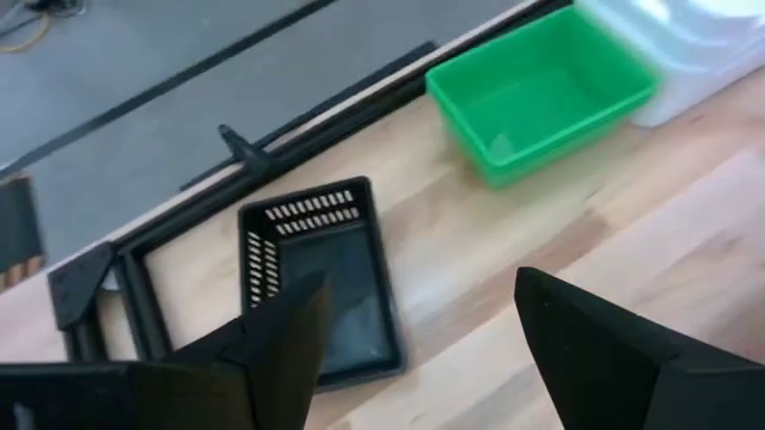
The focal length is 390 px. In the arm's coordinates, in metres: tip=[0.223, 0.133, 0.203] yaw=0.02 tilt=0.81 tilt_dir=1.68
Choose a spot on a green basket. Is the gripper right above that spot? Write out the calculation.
Green basket: pixel (538, 91)
Where the gripper would land: (426, 365)
Gap right in the image ≈ 0.122 m
Gap up in the image ≈ 0.249 m
Image right, in the arm's axes = (cos(yaw), sin(yaw)) = (cos(0.02), sin(0.02)) = (1.000, 0.020)
Image up, in the arm's axes = (-sin(yaw), cos(yaw)) = (-0.020, 1.000)
Move = gap right × image right + gap up × image up = 0.122 × (1.000, 0.020) + 0.249 × (-0.020, 1.000) = (0.117, 0.251) m
New position = tip + move = (0.223, 0.133) + (0.117, 0.251) = (0.340, 0.384) m
Distance to move = √(0.117² + 0.251²) = 0.277 m
Lined up (within 0.02 m)? 0.277 ≥ 0.02, so no
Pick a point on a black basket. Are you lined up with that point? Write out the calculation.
Black basket: pixel (308, 231)
Where the gripper would land: (426, 365)
Gap right in the image ≈ -0.104 m
Gap up in the image ≈ 0.120 m
Image right, in the arm's axes = (cos(yaw), sin(yaw)) = (cos(0.02), sin(0.02)) = (1.000, 0.020)
Image up, in the arm's axes = (-sin(yaw), cos(yaw)) = (-0.020, 1.000)
Move = gap right × image right + gap up × image up = -0.104 × (1.000, 0.020) + 0.120 × (-0.020, 1.000) = (-0.106, 0.118) m
New position = tip + move = (0.223, 0.133) + (-0.106, 0.118) = (0.117, 0.251) m
Distance to move = √((-0.106)² + 0.118²) = 0.159 m
Lined up (within 0.02 m)? 0.159 ≥ 0.02, so no
